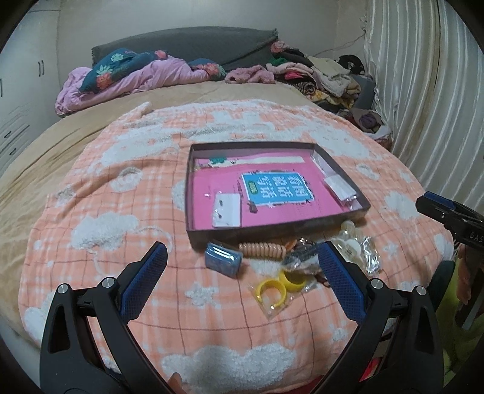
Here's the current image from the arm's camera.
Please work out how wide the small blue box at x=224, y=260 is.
43 mm
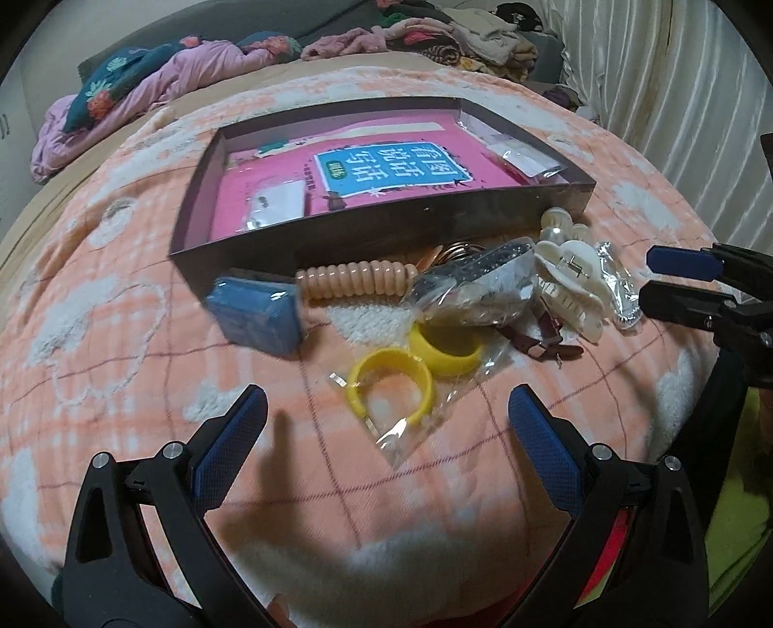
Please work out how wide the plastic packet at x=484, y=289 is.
31 mm
